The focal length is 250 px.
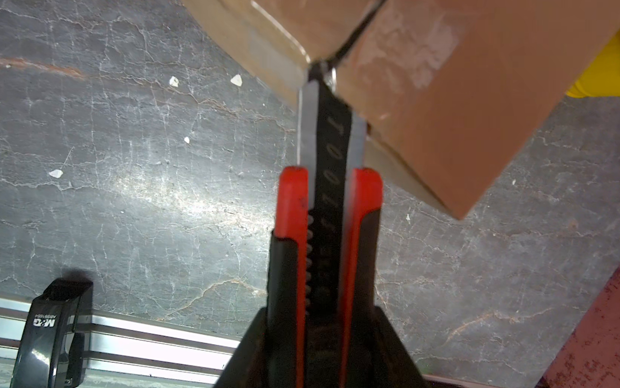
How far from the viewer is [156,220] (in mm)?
233

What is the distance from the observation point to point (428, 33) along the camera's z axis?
2.36 inches

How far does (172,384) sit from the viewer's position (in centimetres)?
28.9

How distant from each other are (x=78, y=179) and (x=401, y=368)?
0.857 ft

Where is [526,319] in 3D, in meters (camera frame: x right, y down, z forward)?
(0.322, 0.173, 0.380)

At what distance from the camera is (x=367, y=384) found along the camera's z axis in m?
0.079

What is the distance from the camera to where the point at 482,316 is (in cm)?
35.9

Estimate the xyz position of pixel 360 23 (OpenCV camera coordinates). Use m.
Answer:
(0.012, -0.037, 0.057)

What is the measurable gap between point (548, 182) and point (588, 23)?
12.49 inches

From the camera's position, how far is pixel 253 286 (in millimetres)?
273

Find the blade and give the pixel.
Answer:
(330, 116)

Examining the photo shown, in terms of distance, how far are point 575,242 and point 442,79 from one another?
45.0 centimetres

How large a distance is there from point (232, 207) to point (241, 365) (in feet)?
0.602

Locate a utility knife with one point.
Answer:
(291,202)

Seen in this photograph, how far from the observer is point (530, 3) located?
0.064m

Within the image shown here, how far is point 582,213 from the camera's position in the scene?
0.336 meters

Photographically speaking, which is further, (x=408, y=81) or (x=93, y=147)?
(x=93, y=147)

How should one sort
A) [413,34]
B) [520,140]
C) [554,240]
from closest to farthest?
[413,34], [520,140], [554,240]

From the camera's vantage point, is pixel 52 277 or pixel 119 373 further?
pixel 119 373
